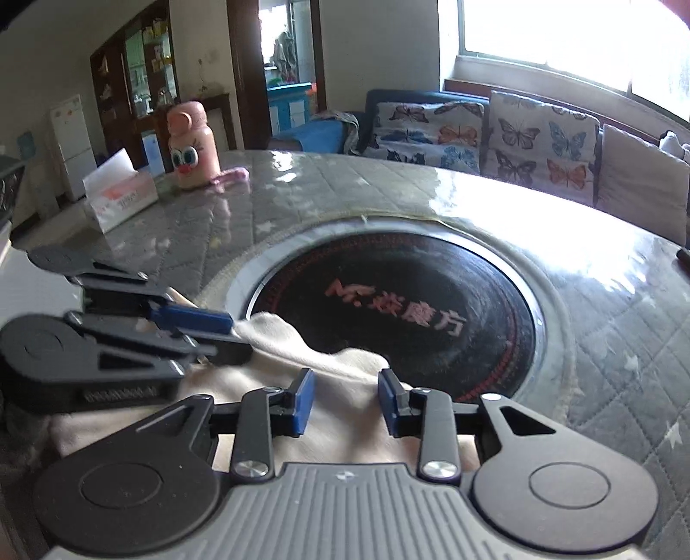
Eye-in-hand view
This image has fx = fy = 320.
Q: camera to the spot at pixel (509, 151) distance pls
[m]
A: About 1.36 m.
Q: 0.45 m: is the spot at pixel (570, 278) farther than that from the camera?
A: No.
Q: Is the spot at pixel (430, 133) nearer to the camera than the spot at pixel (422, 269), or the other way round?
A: The spot at pixel (422, 269).
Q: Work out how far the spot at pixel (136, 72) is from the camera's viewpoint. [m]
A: About 3.03 m.
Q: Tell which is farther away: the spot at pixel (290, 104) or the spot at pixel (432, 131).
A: The spot at pixel (290, 104).
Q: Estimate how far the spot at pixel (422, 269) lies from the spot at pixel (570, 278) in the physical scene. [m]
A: About 0.16 m.
